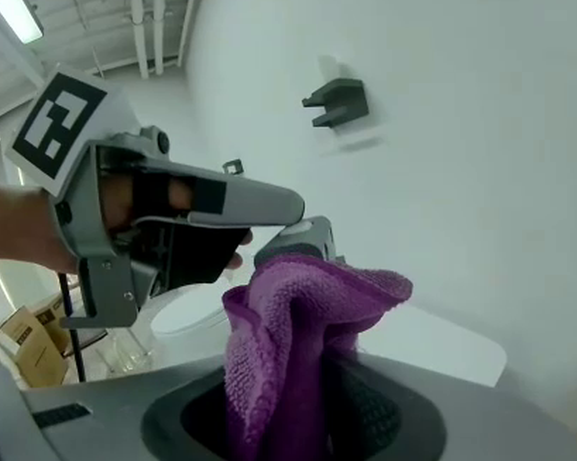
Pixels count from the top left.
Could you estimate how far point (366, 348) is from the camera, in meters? roughly 0.45 meters
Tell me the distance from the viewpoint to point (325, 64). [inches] roughly 20 inches
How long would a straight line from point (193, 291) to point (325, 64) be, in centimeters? roughly 115 centimeters
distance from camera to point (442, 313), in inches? roughly 21 inches
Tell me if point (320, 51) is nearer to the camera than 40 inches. yes
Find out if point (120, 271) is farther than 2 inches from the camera yes
